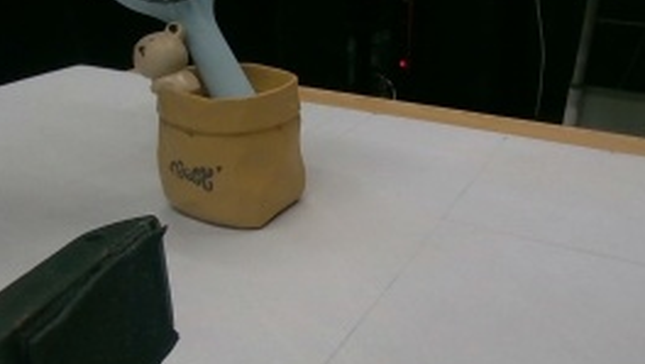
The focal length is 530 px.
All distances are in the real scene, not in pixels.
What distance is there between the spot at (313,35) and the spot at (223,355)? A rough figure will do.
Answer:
The distance is about 1.45 m.
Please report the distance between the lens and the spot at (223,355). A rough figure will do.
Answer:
Around 0.22 m.
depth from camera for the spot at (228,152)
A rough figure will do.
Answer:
Approximately 0.29 m.
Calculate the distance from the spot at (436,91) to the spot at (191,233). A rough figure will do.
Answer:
About 1.66 m apart.
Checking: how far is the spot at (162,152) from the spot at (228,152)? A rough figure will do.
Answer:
Roughly 0.05 m in a straight line.
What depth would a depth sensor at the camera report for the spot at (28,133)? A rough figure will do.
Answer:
It's 0.47 m away.
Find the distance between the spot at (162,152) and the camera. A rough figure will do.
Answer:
Around 0.31 m.
